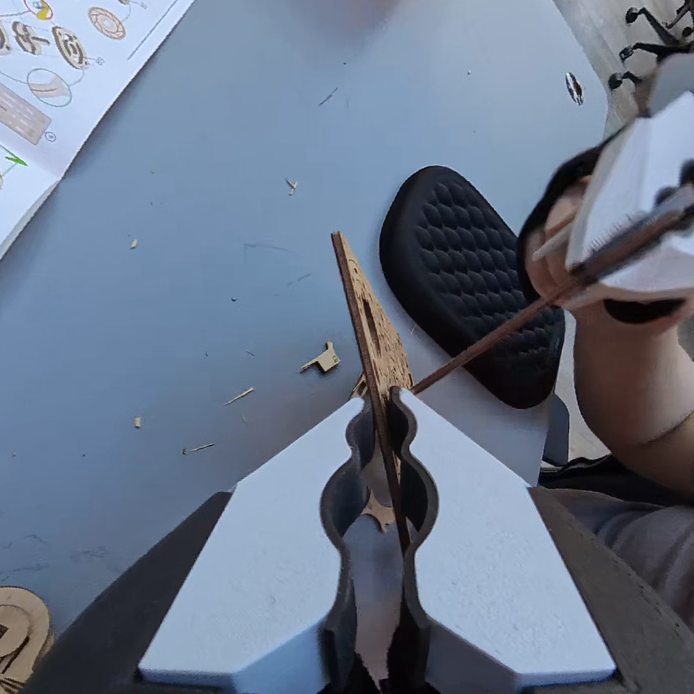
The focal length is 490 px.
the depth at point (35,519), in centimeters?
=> About 18.4 cm from the camera.
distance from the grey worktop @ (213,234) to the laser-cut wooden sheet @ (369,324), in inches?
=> About 5.8 in.
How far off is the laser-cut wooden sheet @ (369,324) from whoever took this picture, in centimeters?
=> The camera is 14.7 cm from the laser-cut wooden sheet @ (369,324).
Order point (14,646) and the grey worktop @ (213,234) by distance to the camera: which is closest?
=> Point (14,646) is the nearer one.
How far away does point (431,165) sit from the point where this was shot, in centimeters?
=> Somewhere near 39.4 cm.
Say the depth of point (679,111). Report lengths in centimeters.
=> Roughly 17.8 cm from the viewpoint.
